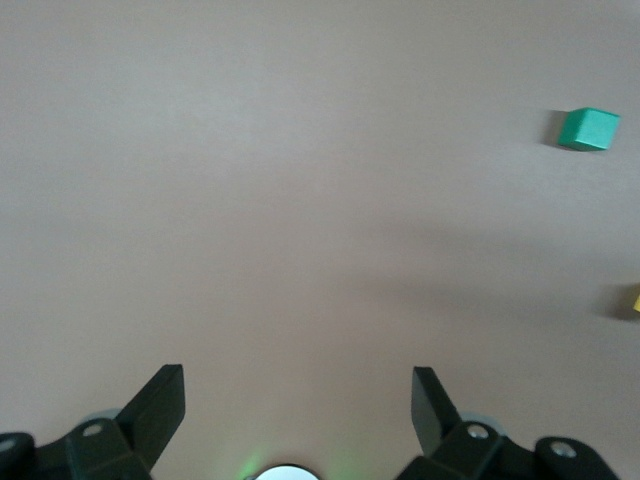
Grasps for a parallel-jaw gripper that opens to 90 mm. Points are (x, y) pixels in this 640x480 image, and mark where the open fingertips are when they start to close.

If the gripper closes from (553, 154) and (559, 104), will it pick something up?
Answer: No

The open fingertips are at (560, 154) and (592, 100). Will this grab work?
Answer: Yes

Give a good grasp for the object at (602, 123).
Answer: [[582, 156], [591, 106]]

